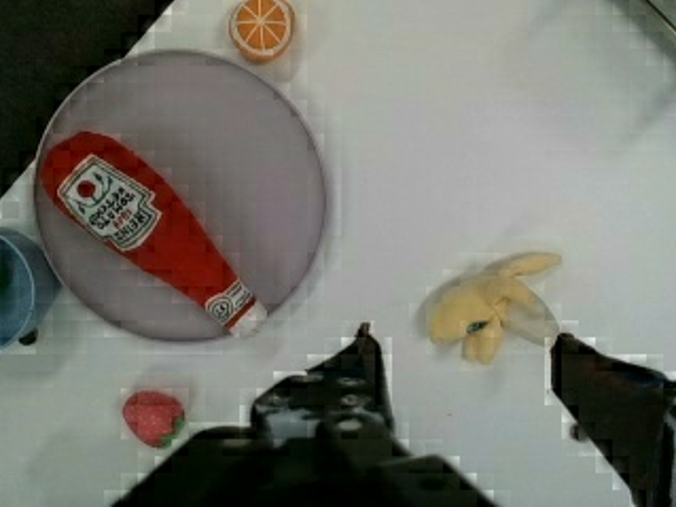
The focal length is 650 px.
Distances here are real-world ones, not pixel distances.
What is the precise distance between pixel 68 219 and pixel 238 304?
0.551 ft

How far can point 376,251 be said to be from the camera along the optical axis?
583 millimetres

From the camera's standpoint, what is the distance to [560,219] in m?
0.583

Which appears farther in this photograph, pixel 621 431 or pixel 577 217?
pixel 577 217

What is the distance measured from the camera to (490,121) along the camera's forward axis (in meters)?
0.580

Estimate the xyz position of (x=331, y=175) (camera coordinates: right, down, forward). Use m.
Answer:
(-0.006, -0.070, 0.582)

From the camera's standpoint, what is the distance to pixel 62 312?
1.910ft

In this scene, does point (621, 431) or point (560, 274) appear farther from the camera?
point (560, 274)

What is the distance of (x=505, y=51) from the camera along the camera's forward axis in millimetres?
580

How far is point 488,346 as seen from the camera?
1.885 ft

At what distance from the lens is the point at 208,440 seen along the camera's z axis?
10.2cm

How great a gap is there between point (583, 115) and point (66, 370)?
1.683 ft

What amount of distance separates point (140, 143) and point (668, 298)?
48.8 centimetres

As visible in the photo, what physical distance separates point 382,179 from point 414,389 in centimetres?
19.0

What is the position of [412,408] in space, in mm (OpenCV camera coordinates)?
(66, 138, 584)

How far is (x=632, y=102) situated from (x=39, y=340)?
569mm

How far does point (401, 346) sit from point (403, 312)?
1.20 inches

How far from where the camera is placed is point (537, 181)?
0.582 m

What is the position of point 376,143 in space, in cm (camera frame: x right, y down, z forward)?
(3.4, -9.9, 58.4)

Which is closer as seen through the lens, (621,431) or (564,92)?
(621,431)

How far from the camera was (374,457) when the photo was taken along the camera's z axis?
9.8 cm
